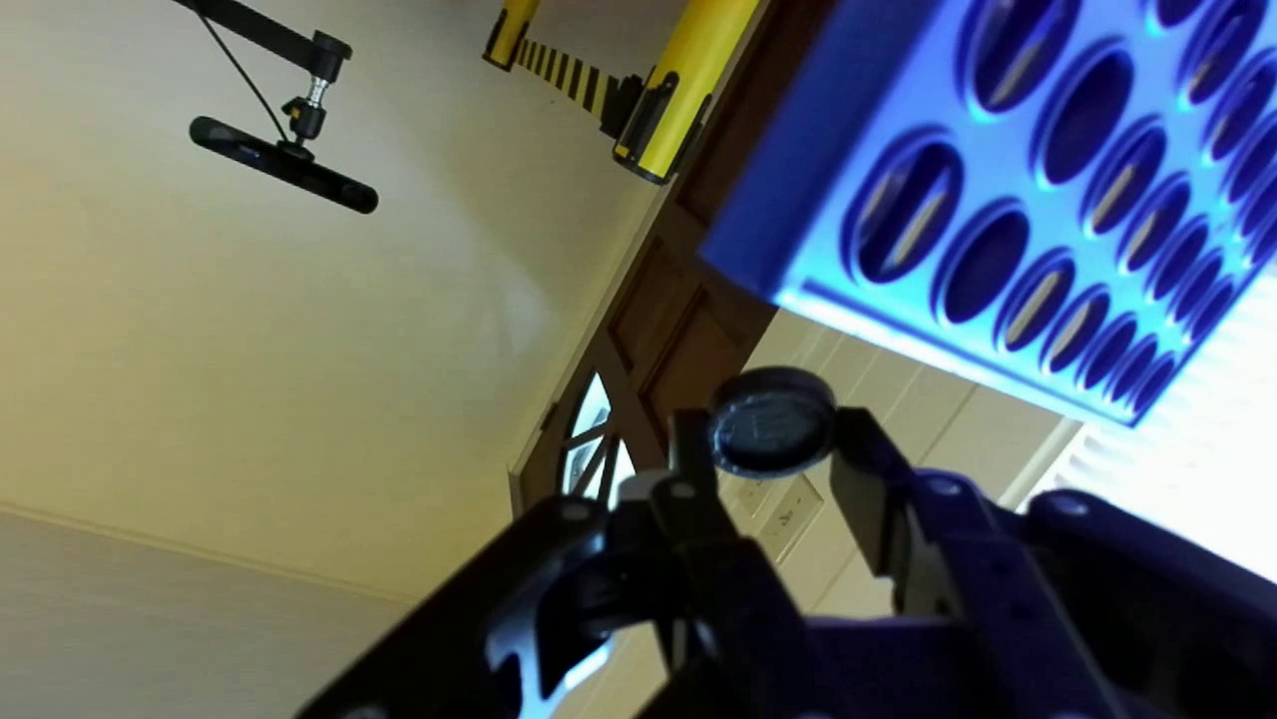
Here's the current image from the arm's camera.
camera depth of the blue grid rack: 0.136m
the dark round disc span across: 0.028m
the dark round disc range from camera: 0.161m
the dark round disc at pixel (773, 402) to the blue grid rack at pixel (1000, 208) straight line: 0.059m
